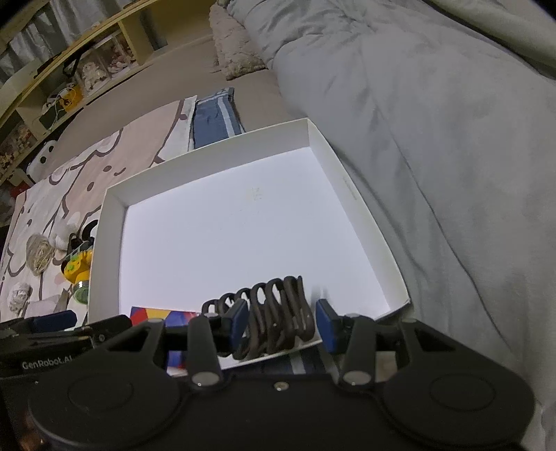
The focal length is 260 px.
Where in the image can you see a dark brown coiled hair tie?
[275, 318]

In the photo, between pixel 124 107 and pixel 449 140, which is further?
pixel 124 107

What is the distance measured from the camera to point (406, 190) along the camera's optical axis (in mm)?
206

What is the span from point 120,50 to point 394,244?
4.097ft

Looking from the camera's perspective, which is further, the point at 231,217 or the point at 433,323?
the point at 231,217

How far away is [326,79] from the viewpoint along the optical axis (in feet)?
0.963

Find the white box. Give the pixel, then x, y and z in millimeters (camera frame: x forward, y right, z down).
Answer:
(334, 163), at (289, 59, -90)

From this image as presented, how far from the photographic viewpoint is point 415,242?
19.6 centimetres

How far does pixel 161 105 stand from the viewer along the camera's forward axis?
575 millimetres

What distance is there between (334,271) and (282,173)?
6.12 inches

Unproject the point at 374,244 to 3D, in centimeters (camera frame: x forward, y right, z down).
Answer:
(24.2, 8.9, 0.4)

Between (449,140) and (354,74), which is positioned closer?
(449,140)

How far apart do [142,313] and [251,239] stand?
15.3 centimetres

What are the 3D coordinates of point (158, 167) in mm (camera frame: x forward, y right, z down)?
(326, -178, -104)

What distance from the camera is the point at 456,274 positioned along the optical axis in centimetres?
15.4

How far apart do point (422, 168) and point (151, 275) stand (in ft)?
1.036

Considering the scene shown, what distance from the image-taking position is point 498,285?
113 mm

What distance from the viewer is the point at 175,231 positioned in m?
0.321

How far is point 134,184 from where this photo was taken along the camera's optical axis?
13.08 inches
